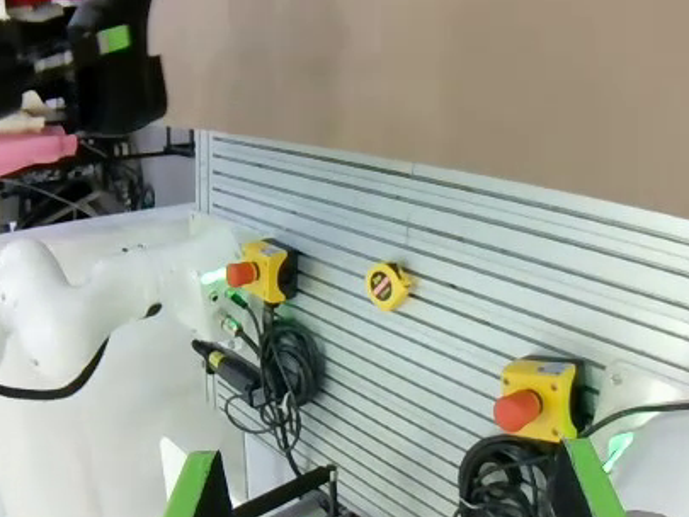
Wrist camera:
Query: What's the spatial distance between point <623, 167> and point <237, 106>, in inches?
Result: My estimate is 19.5 inches.
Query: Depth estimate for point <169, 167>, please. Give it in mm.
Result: Close to 2837 millimetres.
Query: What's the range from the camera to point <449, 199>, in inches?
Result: The camera is 28.1 inches from point <449, 199>.
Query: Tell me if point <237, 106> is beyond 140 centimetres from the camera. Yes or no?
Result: no
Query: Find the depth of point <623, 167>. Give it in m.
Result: 0.418 metres, roughly.
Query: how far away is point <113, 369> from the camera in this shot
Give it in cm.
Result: Approximately 206.8 centimetres.
